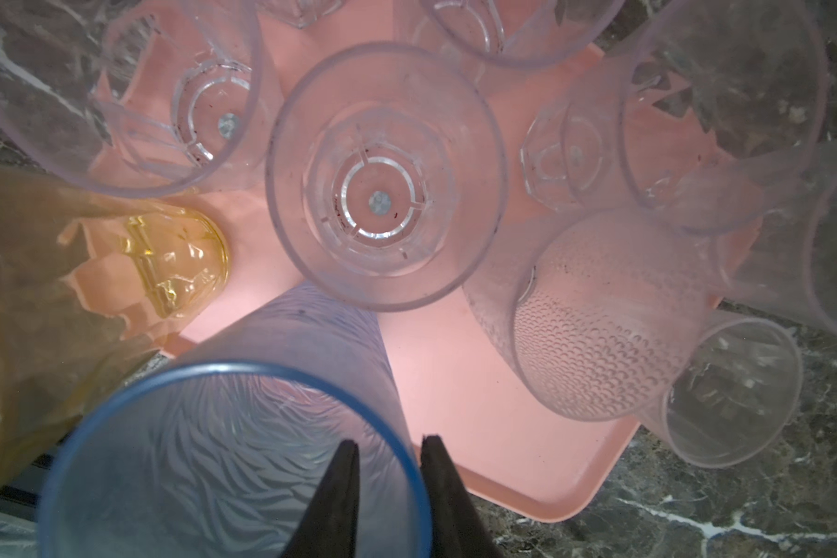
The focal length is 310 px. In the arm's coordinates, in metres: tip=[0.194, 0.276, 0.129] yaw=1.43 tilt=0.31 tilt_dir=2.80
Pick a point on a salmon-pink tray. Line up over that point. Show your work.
Salmon-pink tray: at (535, 461)
Where the gripper would land: (376, 327)
Gap right in the image ~ 0.120 m
Gap up in the image ~ -0.105 m
Image right, in the arm's axes = (cos(yaw), sin(yaw)) = (cos(1.43), sin(1.43)) = (0.140, 0.990)
Image up, in the arm's axes = (-sin(yaw), cos(yaw)) = (-0.990, 0.140)
Move = gap right * image right + gap up * image up = 0.120 * (0.140, 0.990) + (-0.105) * (-0.990, 0.140) = (0.121, 0.104) m
New position = tip + move = (0.194, 0.276) + (0.121, 0.104) = (0.315, 0.380) m
Length of the move = sqrt(0.121**2 + 0.104**2) = 0.160 m
Lined up before the move (within 0.02 m)? 0.160 >= 0.02, so no
